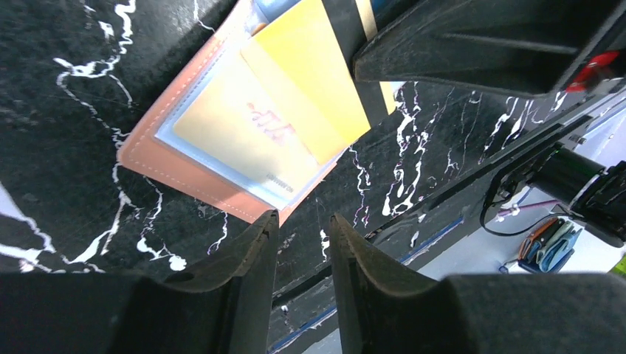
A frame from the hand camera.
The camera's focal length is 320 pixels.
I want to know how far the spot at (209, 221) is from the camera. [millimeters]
176
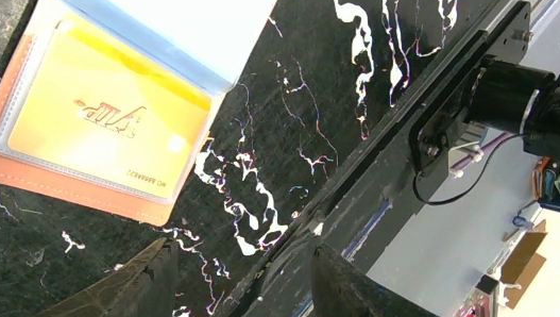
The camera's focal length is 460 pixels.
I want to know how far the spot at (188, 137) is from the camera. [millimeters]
231
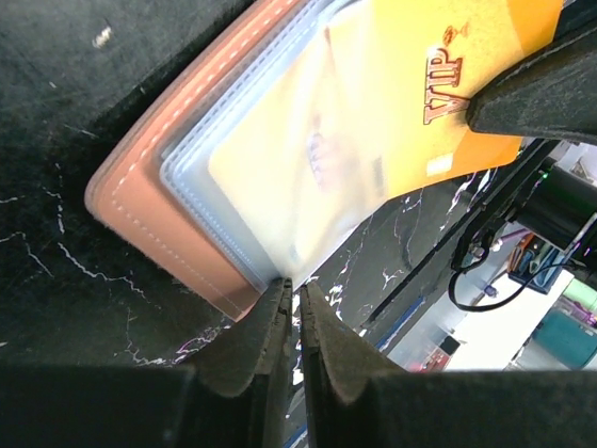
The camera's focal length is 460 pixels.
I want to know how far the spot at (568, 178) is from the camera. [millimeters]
404
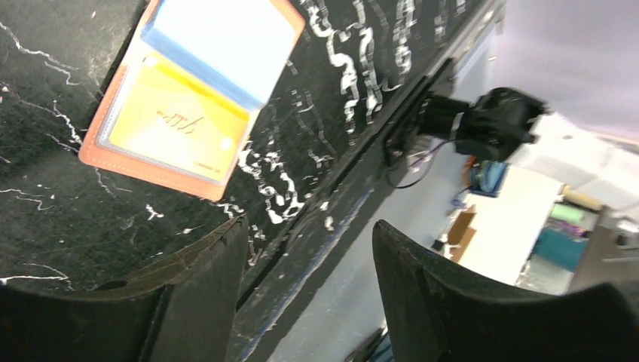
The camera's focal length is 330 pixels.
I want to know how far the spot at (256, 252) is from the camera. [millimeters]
332
